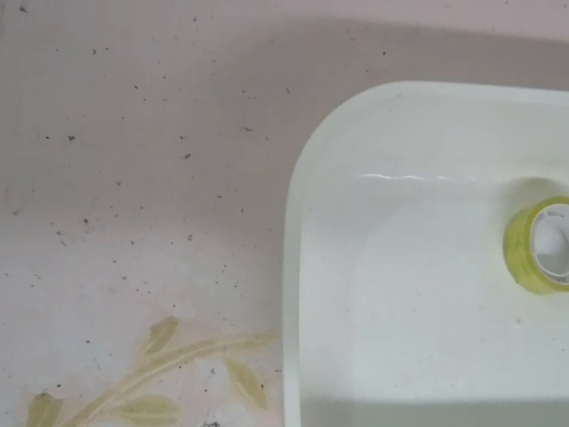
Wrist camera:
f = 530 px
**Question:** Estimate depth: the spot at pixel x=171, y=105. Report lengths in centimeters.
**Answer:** Somewhere near 25.2 centimeters.

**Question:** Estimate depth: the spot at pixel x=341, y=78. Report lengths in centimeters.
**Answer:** It's roughly 26.6 centimeters from the lens.

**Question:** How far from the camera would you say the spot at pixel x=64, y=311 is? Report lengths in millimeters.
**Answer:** Depth: 230 millimeters.

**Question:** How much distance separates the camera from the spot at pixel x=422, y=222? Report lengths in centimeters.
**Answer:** About 25.4 centimeters.

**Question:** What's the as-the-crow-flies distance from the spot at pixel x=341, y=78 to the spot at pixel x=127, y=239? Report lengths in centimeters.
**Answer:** I get 12.4 centimeters.

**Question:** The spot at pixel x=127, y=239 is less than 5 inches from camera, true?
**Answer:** Nope

